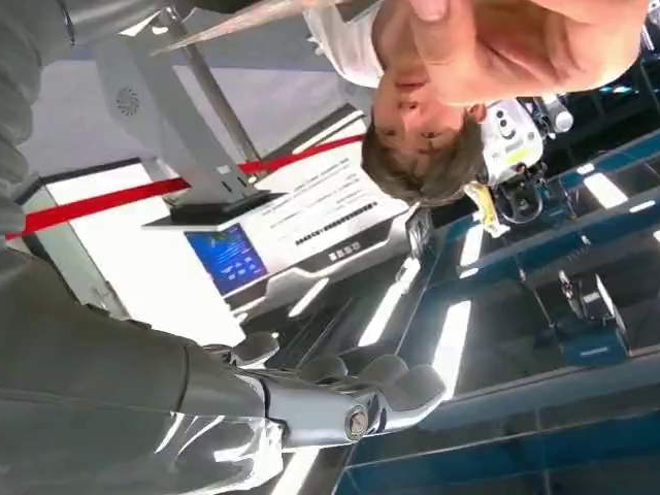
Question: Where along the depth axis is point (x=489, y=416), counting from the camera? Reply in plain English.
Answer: Point (x=489, y=416) sits 2.34 m from the camera.

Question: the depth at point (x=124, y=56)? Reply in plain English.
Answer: Point (x=124, y=56) sits 1.42 m from the camera.

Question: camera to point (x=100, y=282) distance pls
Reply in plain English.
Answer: In this image, the depth of point (x=100, y=282) is roughly 3.01 m.

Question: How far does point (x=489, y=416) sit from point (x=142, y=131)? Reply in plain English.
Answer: The estimated distance from point (x=489, y=416) to point (x=142, y=131) is 2.13 m.

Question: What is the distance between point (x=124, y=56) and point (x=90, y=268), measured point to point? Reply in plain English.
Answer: As the crow flies, point (x=124, y=56) to point (x=90, y=268) is 2.02 m.

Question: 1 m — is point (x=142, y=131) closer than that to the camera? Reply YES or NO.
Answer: NO

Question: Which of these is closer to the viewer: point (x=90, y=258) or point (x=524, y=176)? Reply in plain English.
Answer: In this photo, of point (x=90, y=258) and point (x=524, y=176), the one closer to the camera is point (x=524, y=176).

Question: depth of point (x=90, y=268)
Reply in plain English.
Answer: Point (x=90, y=268) lies at roughly 3.02 m from the camera.

